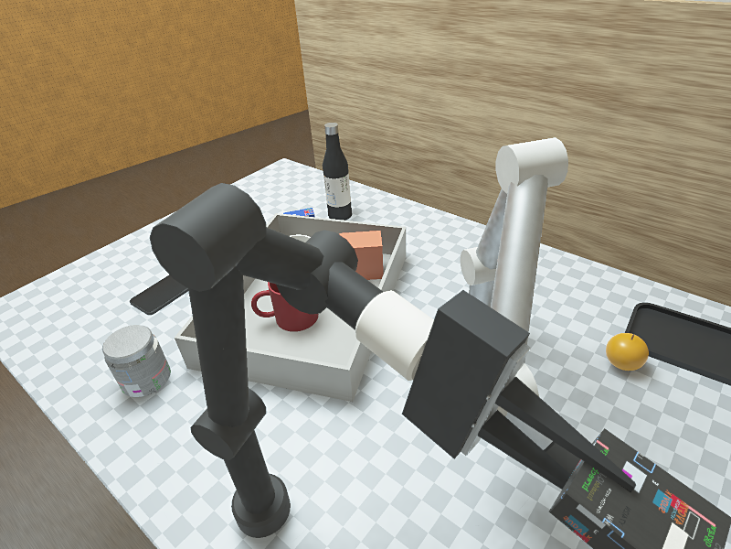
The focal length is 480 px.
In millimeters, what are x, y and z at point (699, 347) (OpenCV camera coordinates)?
(556, 121, 800)

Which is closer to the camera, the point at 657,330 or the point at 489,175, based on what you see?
the point at 657,330

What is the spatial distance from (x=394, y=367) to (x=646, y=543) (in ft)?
0.623

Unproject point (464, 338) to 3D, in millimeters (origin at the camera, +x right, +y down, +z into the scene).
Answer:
(67, 43, 324)

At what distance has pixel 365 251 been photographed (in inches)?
37.26

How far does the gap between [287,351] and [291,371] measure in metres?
0.097

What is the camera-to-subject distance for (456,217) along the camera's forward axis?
3.836ft

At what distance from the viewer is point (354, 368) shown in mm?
735

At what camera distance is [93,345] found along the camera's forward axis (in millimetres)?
887

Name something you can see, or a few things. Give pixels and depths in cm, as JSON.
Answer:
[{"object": "block", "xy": [367, 252], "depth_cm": 94.9}, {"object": "jar", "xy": [136, 360], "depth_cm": 74.1}, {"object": "bottle", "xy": [336, 176], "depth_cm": 111.0}, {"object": "phone", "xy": [158, 296], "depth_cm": 97.9}]

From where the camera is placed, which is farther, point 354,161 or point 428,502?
point 354,161

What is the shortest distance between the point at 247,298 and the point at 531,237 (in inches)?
23.56

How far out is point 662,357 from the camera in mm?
781

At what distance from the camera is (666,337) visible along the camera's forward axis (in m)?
0.822

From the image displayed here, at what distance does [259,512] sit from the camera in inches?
23.14

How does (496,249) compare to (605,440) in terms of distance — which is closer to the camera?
(605,440)

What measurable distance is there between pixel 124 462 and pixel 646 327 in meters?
0.871

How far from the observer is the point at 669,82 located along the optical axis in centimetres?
88.0
